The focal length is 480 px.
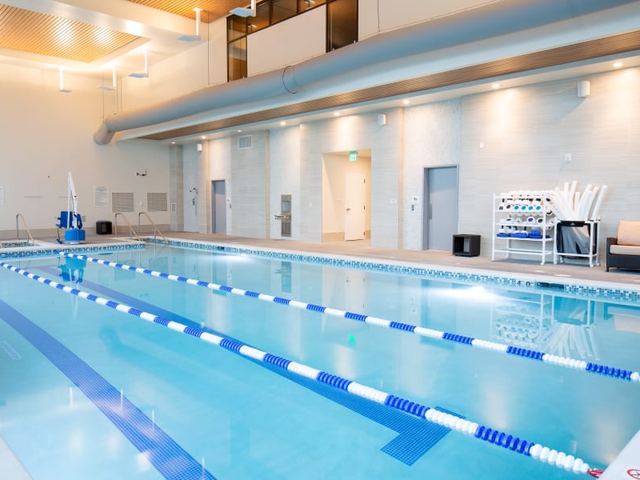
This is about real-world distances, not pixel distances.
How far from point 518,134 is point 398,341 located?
19.7ft

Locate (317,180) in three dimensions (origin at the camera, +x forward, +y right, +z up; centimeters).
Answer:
(1231, -8, 152)

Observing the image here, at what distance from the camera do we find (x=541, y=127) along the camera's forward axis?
8.65 meters

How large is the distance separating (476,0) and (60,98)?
12.3 m

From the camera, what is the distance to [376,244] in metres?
11.1

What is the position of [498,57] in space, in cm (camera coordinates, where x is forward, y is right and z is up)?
(647, 233, 240)

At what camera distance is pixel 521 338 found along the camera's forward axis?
15.0 ft

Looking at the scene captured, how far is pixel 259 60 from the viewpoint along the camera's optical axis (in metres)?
10.7

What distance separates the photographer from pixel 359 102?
9.79 meters

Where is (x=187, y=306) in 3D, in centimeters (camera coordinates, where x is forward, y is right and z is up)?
(578, -161, -81)

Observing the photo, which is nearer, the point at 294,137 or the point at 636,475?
the point at 636,475

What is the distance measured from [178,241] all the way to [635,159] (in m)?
10.5

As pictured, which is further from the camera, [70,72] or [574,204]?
[70,72]

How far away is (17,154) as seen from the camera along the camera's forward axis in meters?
13.4

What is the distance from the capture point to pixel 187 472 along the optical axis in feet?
7.60

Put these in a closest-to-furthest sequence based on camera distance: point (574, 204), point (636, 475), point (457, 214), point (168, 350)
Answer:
point (636, 475)
point (168, 350)
point (574, 204)
point (457, 214)

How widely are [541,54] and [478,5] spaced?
1.19m

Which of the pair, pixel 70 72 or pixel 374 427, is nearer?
pixel 374 427

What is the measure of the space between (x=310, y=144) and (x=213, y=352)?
8.99 metres

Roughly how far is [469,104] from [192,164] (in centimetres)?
998

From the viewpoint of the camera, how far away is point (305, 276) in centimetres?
801

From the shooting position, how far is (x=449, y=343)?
14.6ft

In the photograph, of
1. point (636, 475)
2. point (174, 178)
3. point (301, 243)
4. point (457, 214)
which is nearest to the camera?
point (636, 475)
